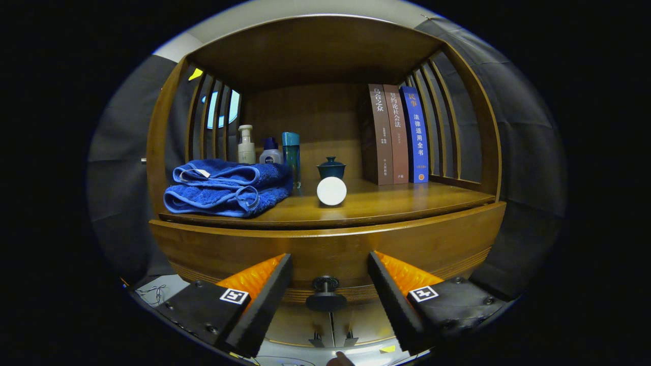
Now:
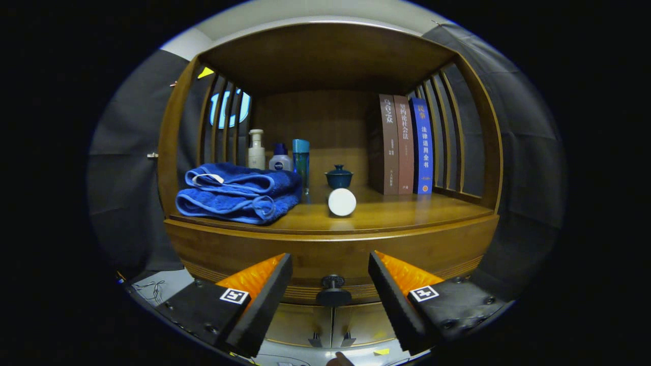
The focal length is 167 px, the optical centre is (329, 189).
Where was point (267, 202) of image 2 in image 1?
[252, 194]
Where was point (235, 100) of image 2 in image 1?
[224, 99]
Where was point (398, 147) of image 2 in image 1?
[390, 135]
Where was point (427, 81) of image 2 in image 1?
[417, 71]
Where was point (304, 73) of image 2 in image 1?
[291, 68]
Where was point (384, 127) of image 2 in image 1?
[375, 116]
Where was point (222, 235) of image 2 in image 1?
[206, 230]
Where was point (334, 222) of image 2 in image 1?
[324, 212]
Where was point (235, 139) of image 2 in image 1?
[225, 139]
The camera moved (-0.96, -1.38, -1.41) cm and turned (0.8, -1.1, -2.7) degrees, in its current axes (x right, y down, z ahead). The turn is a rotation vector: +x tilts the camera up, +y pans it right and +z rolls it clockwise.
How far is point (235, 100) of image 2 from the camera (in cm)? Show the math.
In image 1: (224, 99)
Lens distortion: too large to triangulate
Depth ≈ 36.3 cm
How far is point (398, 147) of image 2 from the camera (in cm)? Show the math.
In image 1: (390, 135)
Lens distortion: too large to triangulate
Depth ≈ 33.3 cm
